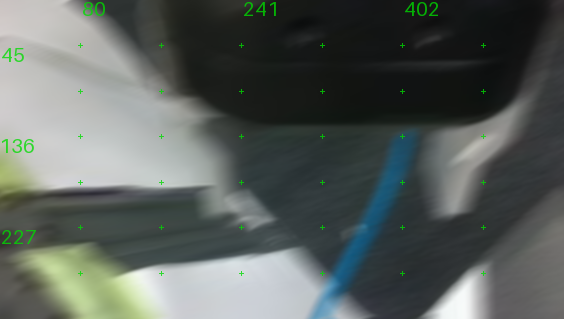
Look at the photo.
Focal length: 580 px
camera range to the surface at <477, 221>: 59 cm
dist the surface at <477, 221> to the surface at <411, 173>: 8 cm
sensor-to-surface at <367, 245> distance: 62 cm
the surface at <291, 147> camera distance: 64 cm
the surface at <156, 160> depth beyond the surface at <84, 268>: 22 cm
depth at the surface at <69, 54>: 63 cm
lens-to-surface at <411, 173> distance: 60 cm
